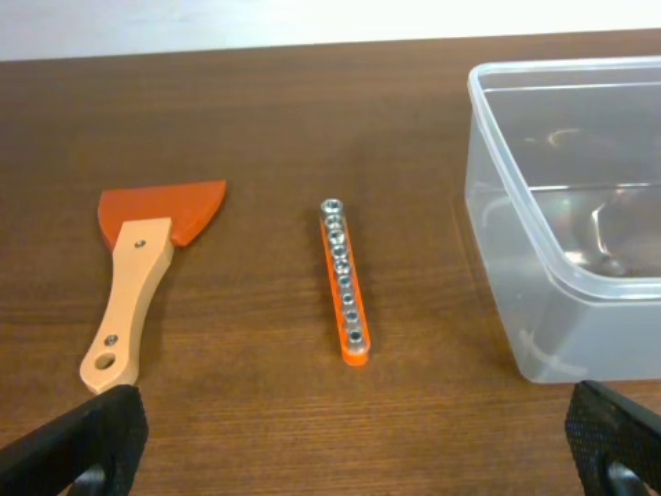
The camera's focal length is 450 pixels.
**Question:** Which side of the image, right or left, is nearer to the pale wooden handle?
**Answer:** Left.

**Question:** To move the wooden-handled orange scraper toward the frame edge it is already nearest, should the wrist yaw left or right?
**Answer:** Right.

